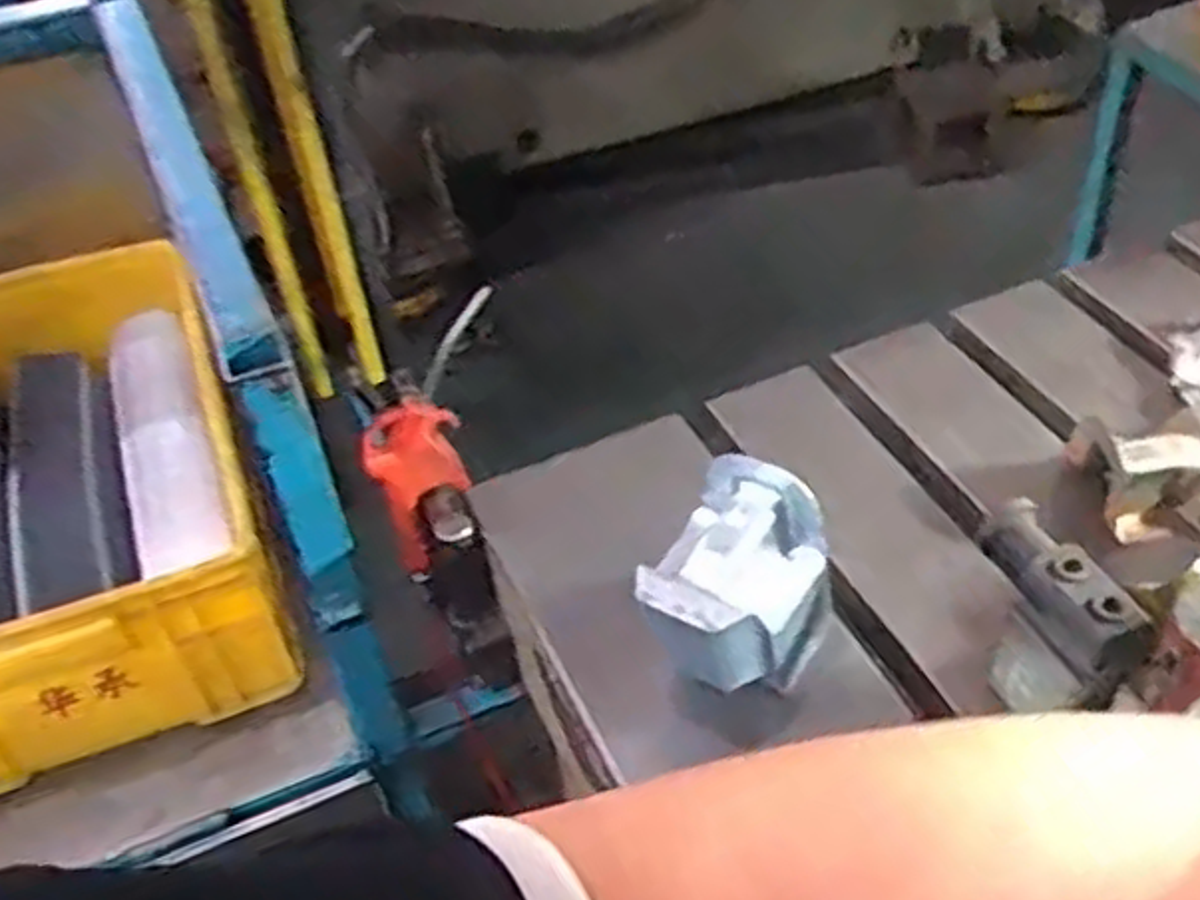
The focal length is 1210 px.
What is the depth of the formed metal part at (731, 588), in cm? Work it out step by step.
Opposite edges: (731, 454), (731, 693)
True size ≈ 12.8 cm
Apparent size = 693 − 454 = 239 px
Distance = focal length × true size / apparent size = 1210 × 12.8 / 239 = 64.8 cm
